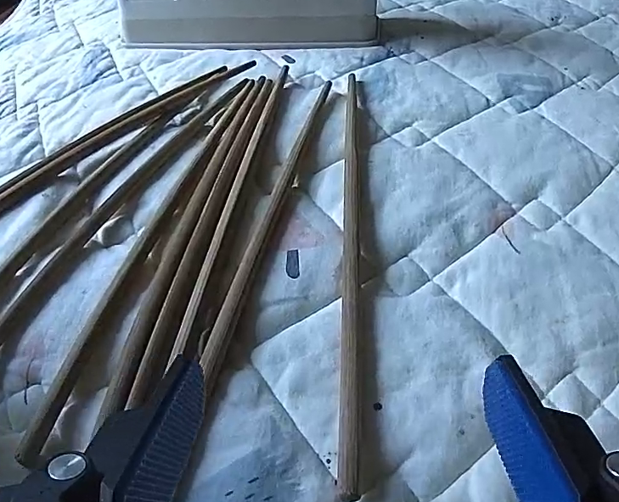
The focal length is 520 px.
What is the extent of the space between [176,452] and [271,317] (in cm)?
9.3

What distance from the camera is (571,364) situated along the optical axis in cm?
16.7

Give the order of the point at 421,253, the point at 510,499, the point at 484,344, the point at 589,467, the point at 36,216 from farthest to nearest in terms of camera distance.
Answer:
the point at 36,216 → the point at 421,253 → the point at 484,344 → the point at 510,499 → the point at 589,467

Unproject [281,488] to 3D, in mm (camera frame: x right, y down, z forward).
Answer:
(-9, 70, 144)

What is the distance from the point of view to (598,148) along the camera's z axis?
0.254 meters

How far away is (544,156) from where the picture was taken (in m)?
0.249

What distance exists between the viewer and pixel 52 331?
0.604ft

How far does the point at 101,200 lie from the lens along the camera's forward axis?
0.772 ft

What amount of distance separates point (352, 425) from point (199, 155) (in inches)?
5.90

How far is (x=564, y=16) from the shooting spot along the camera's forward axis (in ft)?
1.265

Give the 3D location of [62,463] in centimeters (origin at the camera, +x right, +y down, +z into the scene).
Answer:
(-4.2, 3.6, 7.6)

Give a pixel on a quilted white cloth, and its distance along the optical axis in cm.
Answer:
(595,207), 22.2 cm

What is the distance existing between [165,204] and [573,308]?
0.175 metres

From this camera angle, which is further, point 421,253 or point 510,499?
point 421,253

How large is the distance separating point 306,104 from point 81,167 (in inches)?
5.03

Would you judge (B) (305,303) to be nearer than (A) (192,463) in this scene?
No

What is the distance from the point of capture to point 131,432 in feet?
0.286

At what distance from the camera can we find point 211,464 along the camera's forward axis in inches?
5.87
